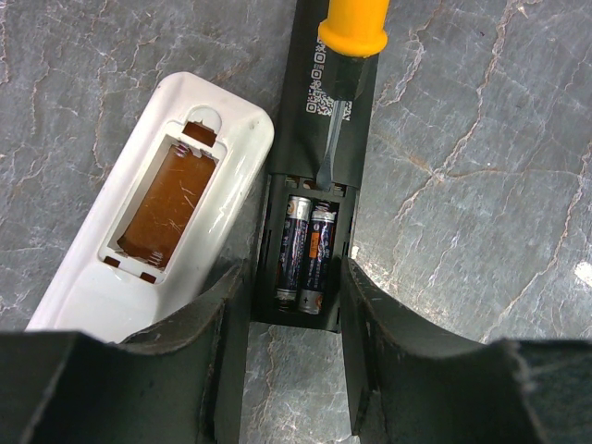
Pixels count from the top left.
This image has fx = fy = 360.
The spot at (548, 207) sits 18.0 cm from the camera.
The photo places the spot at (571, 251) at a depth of 18.1 cm.
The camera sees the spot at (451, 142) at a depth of 17.4 cm.
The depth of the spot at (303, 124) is 14.7 cm.
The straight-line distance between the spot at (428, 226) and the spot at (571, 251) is 7.9 cm.
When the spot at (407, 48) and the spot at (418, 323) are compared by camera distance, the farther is the spot at (407, 48).
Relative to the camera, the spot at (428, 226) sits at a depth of 16.9 cm.
